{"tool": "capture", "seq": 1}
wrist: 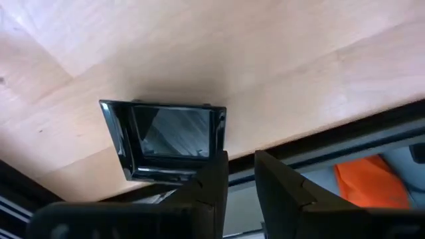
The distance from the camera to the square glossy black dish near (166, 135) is 132 mm.
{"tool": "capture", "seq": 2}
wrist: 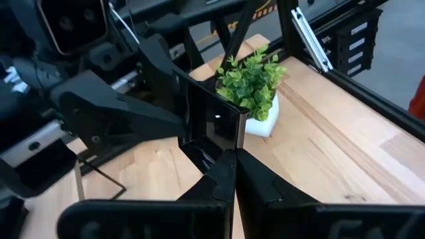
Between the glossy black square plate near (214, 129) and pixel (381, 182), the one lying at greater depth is pixel (381, 182).
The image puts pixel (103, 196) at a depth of 483 mm.
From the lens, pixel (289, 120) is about 425 mm away.
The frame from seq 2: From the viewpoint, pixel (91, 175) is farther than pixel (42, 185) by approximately 396 mm.
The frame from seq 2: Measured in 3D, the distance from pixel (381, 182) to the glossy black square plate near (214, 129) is 306 mm.
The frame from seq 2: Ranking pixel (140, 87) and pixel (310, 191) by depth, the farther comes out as pixel (310, 191).
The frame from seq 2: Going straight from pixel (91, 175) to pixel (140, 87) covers 455 mm.
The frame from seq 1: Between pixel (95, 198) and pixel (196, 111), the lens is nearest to pixel (196, 111).
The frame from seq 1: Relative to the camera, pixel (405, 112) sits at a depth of 120 mm.
